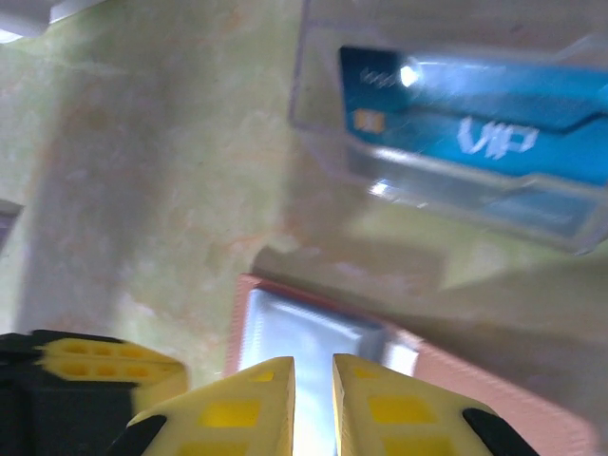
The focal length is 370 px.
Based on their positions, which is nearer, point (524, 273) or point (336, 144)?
point (524, 273)

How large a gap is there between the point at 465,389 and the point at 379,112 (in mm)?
114

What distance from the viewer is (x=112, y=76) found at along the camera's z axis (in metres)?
0.26

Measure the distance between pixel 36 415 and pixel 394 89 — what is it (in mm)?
164

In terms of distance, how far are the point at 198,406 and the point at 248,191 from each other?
14.4 centimetres

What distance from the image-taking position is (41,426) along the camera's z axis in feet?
0.42

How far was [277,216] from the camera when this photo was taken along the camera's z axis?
192 millimetres

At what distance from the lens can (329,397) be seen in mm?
162

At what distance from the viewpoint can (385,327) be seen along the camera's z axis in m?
0.16

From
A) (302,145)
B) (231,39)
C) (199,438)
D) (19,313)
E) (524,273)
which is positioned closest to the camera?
(199,438)

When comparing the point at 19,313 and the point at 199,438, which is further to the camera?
the point at 19,313

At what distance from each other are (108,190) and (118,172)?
1.7cm

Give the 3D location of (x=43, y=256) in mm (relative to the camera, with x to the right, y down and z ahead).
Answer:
(-227, 24, 315)

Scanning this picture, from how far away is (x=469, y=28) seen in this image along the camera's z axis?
0.464 feet

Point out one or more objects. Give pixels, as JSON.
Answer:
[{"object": "clear plastic box", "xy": [323, 123]}]

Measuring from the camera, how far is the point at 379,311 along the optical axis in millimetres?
166

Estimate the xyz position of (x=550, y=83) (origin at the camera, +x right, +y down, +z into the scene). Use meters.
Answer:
(0.063, -0.038, 0.095)

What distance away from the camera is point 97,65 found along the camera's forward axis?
0.873 feet
